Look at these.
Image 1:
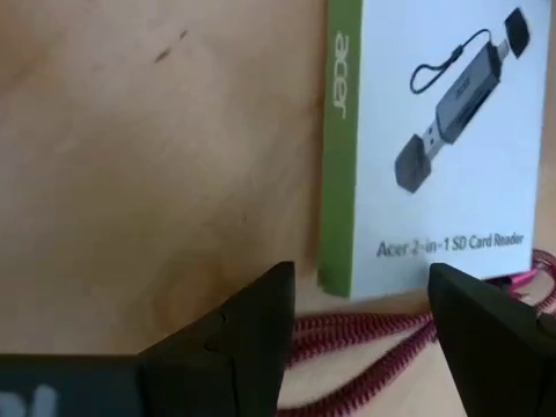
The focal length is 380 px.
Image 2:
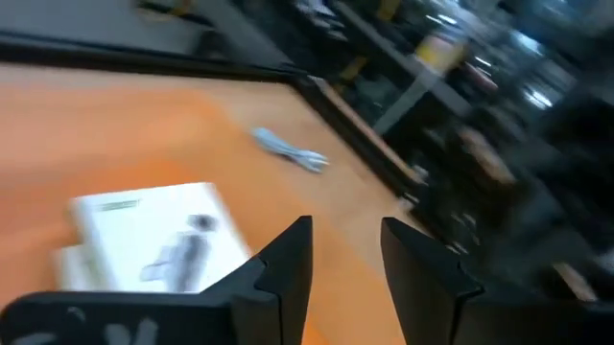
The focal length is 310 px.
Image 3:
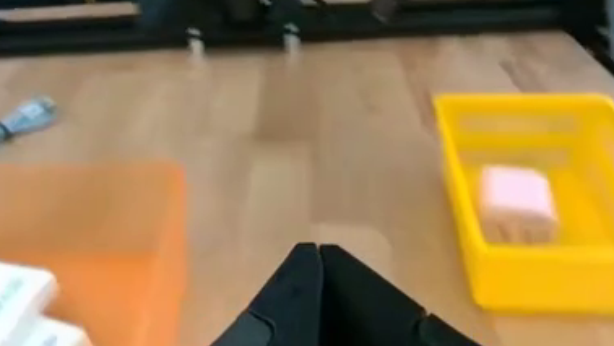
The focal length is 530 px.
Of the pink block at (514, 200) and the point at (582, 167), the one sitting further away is the point at (582, 167).
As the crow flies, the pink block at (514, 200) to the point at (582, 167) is 8.8 cm.
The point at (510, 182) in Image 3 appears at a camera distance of 34.0 cm.
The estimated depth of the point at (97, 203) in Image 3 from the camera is 31.7 cm.
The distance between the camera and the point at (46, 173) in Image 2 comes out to 19.8 cm.
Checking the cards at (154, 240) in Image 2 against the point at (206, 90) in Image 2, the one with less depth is the cards at (154, 240) in Image 2.
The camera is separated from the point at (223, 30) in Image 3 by 58.9 cm.
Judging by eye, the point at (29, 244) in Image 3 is 33.1 cm from the camera.
